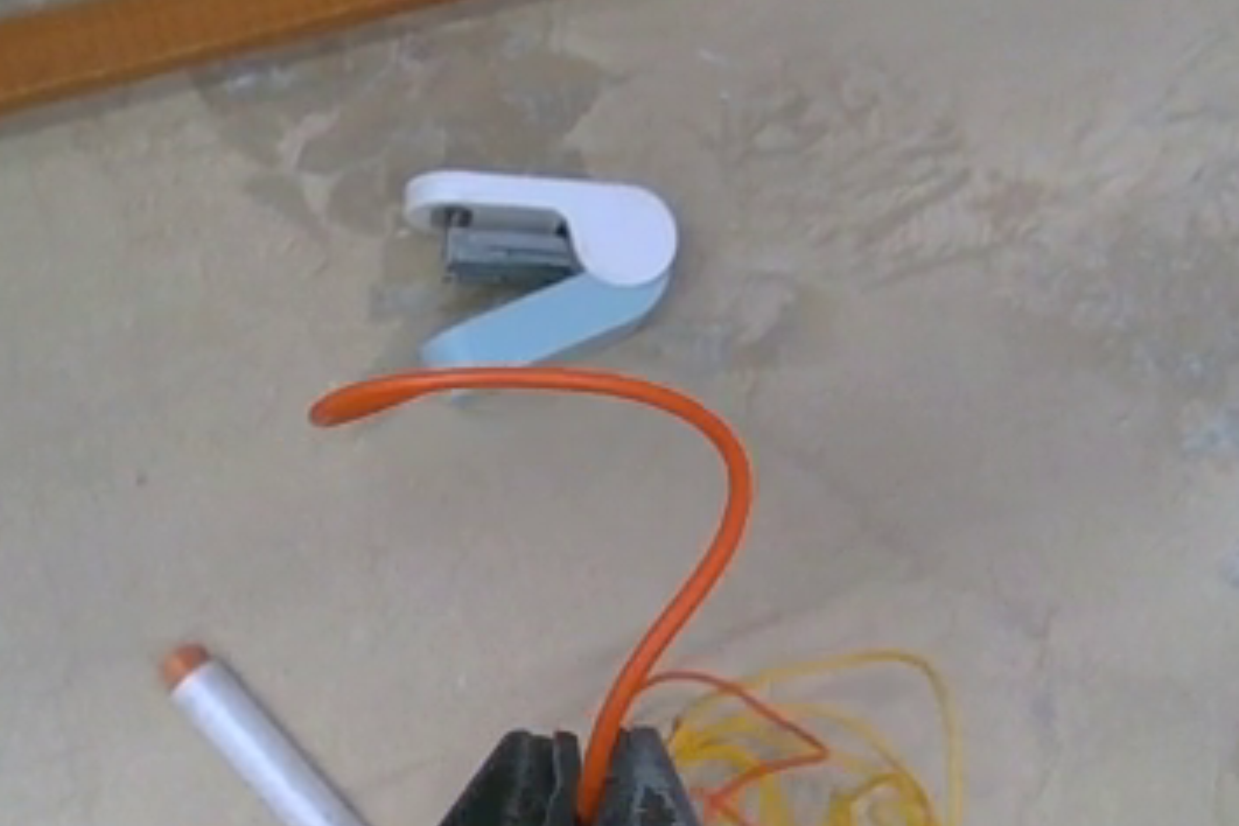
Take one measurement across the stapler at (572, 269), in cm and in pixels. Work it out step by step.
True span ≈ 5.4 cm
Endpoints: (446, 269), (670, 269)
Span in pixels = 670 - 446 = 224 px
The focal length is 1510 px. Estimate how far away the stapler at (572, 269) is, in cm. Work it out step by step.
Distance = focal length · true span / span in pixels = 1510 · 5.4 / 224 = 36.4 cm
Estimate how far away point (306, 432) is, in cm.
37.0
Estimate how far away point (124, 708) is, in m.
0.35
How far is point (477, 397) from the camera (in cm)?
38.2
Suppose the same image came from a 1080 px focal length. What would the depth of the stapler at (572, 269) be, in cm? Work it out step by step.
Distance = focal length · true span / span in pixels = 1080 · 5.4 / 224 = 26.0 cm
